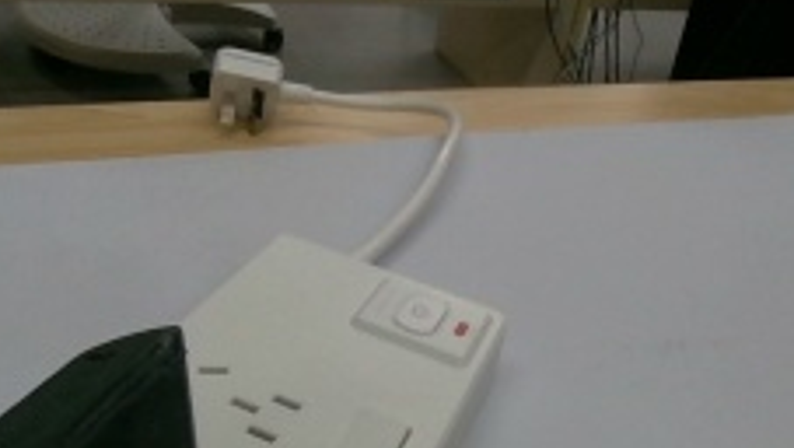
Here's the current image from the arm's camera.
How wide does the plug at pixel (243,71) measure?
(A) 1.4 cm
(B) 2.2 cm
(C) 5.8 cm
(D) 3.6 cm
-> D
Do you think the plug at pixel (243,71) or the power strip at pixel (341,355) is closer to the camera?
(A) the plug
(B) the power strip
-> B
